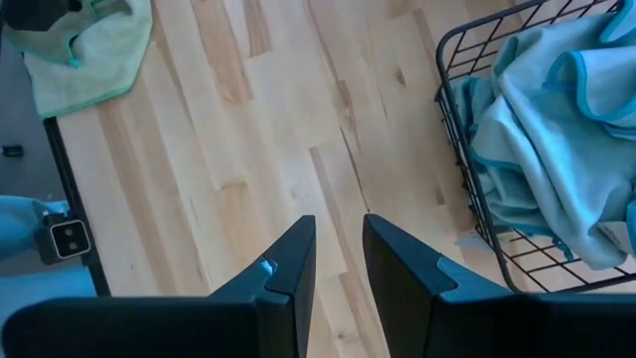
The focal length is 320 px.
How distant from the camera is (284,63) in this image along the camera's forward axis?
15.54 inches

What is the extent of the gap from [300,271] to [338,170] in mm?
325

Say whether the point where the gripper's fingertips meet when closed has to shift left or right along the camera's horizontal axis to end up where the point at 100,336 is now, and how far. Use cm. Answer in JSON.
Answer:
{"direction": "left", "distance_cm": 3.3}

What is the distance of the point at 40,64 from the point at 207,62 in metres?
0.223

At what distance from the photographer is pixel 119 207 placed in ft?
1.413

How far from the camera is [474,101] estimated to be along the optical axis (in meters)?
0.317

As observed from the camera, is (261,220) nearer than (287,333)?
No

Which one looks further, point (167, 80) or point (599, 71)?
point (167, 80)

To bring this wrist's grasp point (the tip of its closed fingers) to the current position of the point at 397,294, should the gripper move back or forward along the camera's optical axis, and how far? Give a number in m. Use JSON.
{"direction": "back", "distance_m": 0.032}

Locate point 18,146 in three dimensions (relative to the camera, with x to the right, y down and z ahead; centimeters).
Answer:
(-128.8, -13.8, 138.7)

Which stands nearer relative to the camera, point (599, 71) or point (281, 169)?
point (599, 71)

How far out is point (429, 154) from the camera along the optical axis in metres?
0.374

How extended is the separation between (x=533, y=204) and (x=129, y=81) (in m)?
0.473

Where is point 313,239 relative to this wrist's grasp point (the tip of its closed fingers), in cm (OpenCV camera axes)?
(-1.1, -0.2, -1.9)

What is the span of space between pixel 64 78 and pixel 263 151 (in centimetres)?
28.0

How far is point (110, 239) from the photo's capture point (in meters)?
0.434

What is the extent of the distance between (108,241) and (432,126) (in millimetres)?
443

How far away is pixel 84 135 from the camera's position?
1.428ft

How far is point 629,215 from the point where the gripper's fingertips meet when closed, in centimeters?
23.1

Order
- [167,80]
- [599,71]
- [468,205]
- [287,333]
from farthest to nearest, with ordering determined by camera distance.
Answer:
[167,80] → [468,205] → [599,71] → [287,333]

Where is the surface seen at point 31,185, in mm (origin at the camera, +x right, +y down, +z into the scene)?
(-1233, 30, 1387)

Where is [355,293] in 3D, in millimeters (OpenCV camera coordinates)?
(48, 139, 390)

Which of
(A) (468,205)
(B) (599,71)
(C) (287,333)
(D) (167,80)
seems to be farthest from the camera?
(D) (167,80)

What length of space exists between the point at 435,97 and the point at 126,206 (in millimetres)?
414

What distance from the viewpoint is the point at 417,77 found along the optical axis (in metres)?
0.373

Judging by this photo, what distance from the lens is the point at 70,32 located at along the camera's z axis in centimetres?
39.8

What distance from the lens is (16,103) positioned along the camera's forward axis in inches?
54.96
